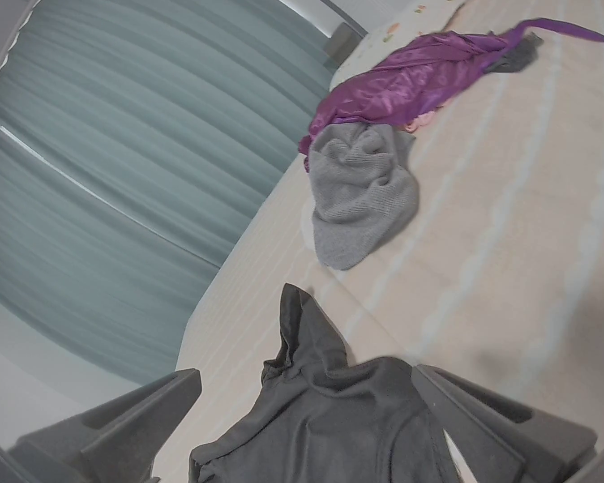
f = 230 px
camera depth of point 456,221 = 19.5 centimeters.
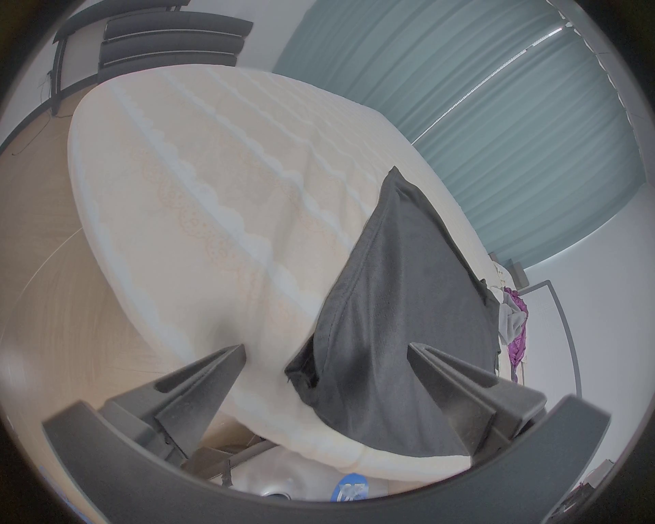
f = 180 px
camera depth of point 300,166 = 17.8 centimeters.
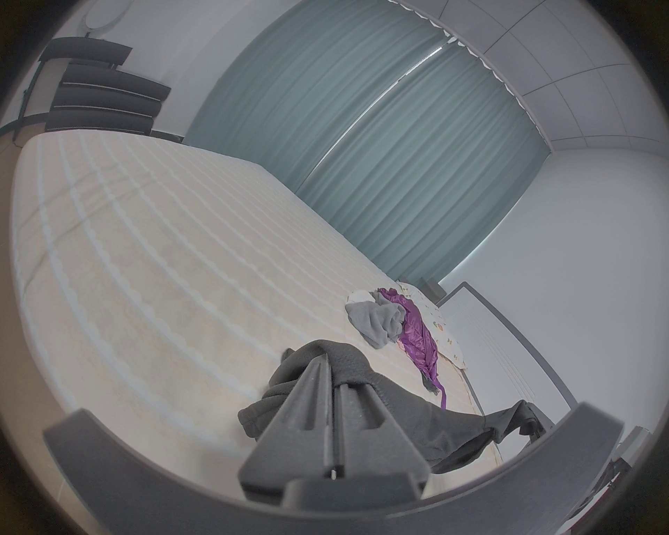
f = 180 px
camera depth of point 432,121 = 121.9 centimeters.
